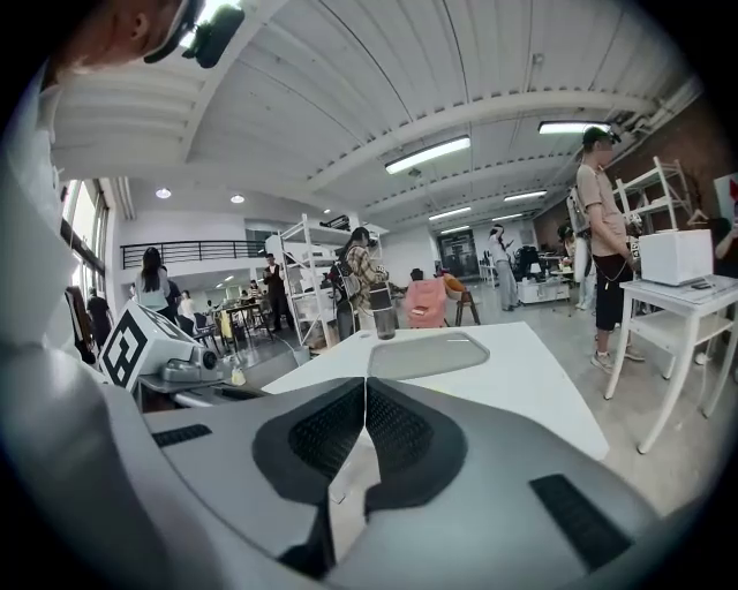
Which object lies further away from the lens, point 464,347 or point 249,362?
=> Point 249,362
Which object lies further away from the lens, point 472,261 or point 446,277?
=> Point 472,261
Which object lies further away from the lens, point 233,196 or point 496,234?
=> Point 233,196
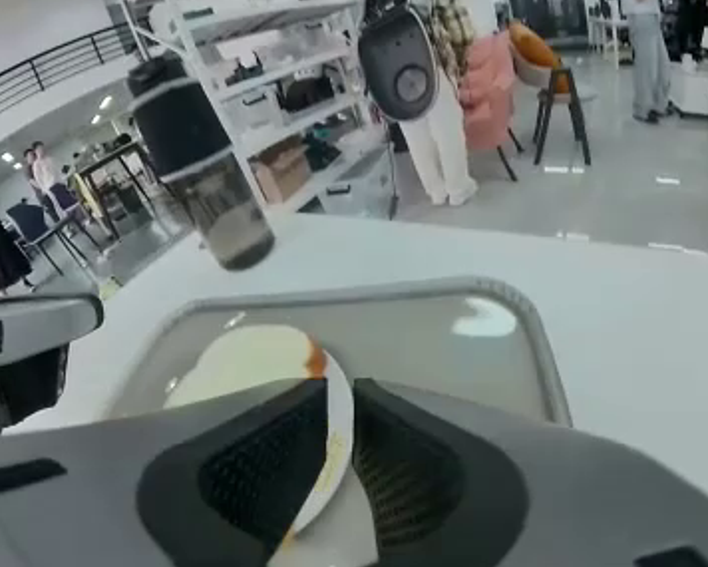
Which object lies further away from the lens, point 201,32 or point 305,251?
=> Point 201,32
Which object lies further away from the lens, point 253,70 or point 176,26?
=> Point 253,70
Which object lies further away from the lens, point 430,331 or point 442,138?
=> Point 442,138
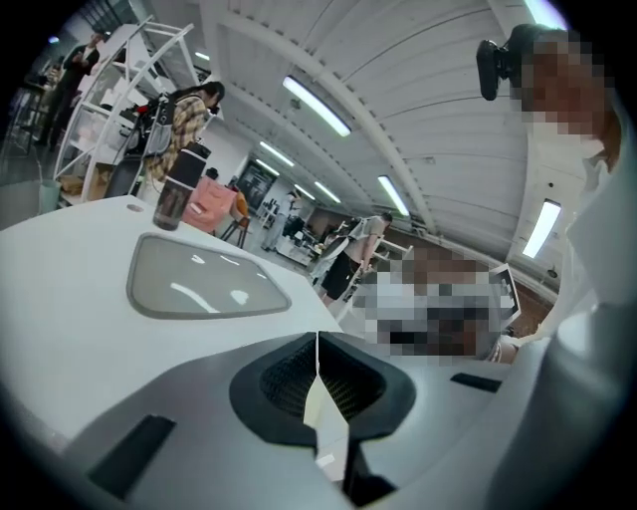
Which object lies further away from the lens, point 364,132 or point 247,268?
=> Point 364,132
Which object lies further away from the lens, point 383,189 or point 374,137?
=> Point 383,189
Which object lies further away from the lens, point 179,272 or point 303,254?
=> Point 303,254
